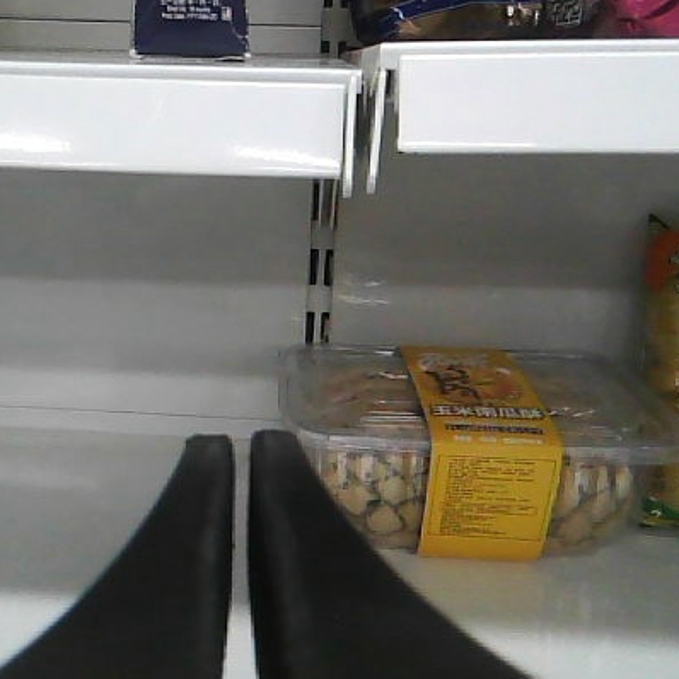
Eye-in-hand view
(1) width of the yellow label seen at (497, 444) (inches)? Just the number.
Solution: 2.8
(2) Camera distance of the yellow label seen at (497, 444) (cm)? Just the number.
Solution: 47.4
